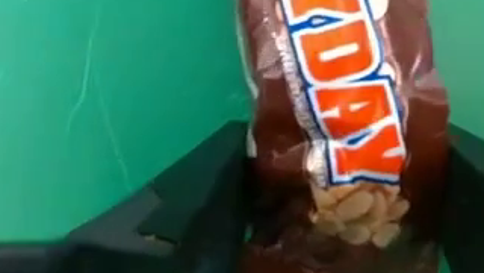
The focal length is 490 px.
* **the candy bar at x=330, y=69 camera range:** 8.1 cm
* **sideways and up-down TCP shift to the candy bar at x=330, y=69:** 0.3 cm to the left and 2.7 cm up
